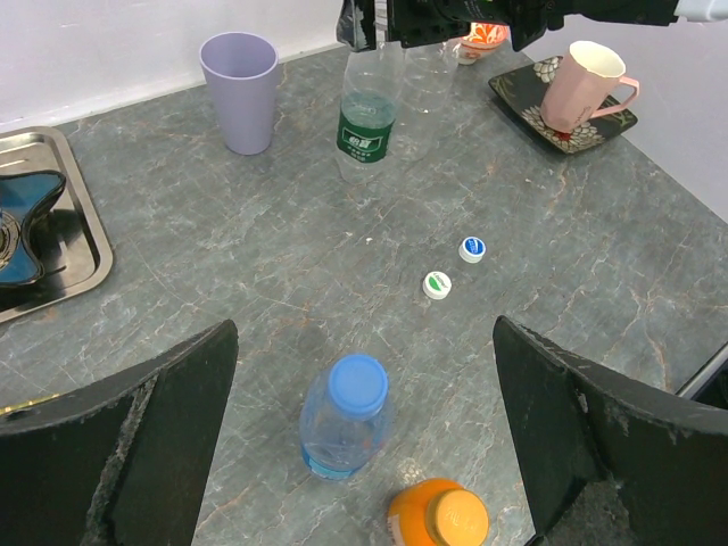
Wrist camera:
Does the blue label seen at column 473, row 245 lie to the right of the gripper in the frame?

yes

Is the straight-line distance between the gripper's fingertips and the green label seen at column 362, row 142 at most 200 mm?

no

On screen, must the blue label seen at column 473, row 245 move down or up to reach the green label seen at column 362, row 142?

up

